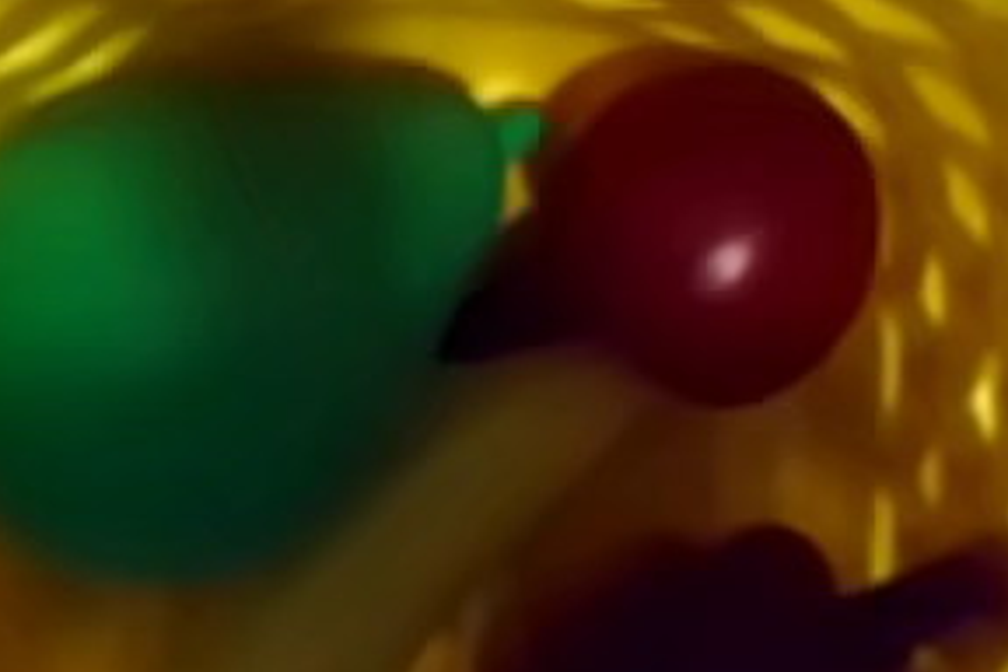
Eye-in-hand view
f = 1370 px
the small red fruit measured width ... 5 centimeters
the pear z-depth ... 14 centimeters
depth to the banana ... 19 centimeters
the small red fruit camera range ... 17 centimeters
